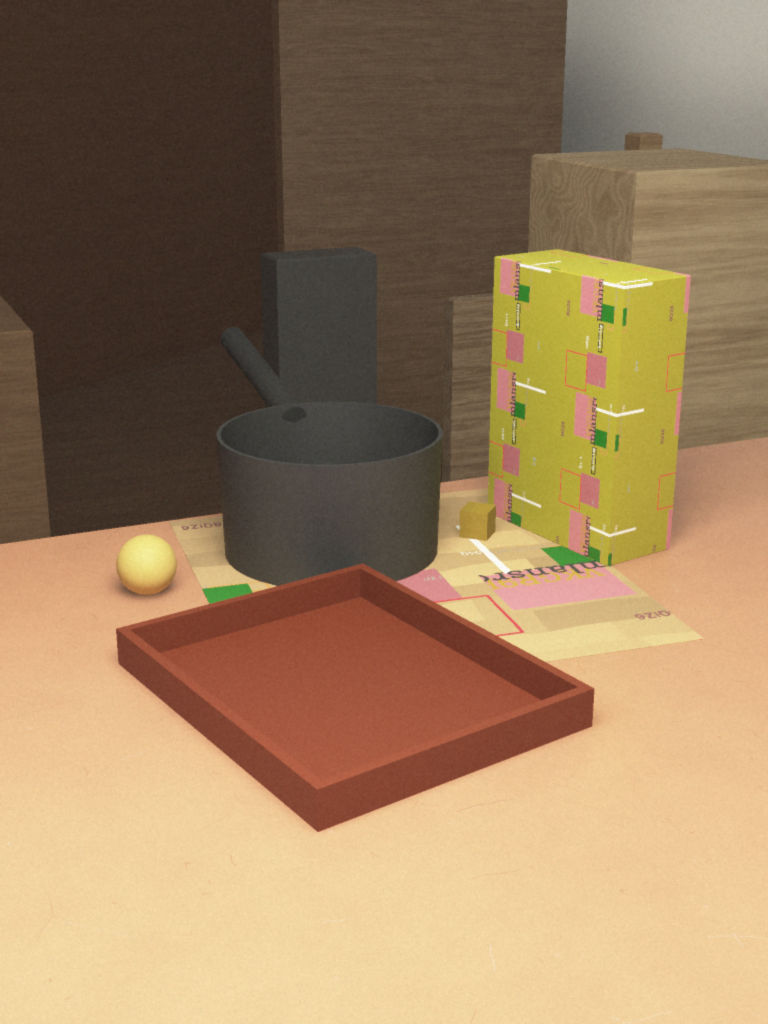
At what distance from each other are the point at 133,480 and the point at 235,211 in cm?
184.4

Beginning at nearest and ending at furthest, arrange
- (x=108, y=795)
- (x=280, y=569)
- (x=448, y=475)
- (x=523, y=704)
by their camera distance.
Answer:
(x=108, y=795), (x=523, y=704), (x=280, y=569), (x=448, y=475)

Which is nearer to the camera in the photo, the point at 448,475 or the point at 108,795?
the point at 108,795

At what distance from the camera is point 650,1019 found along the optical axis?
0.558 m

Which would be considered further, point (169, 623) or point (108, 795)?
point (169, 623)

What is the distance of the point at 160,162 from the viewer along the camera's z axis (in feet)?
15.738

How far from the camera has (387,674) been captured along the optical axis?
2.773ft

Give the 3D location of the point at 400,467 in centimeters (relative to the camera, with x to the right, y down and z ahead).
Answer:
(1.2, -3.2, 96.3)

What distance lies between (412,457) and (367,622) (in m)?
0.128

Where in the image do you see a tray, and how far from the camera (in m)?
[351,690], 0.825 m

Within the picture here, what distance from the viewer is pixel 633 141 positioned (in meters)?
2.358

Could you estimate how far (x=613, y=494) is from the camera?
100.1 cm

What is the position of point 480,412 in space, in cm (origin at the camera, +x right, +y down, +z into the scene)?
(18.9, -19.5, 266.4)

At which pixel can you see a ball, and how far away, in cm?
(146, 564), 94.7 cm

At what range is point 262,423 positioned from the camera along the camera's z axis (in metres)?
1.082

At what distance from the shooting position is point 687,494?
117.9 cm

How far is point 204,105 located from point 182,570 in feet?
13.918

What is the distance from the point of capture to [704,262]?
81.72 inches

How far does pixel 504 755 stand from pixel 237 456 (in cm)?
32.9
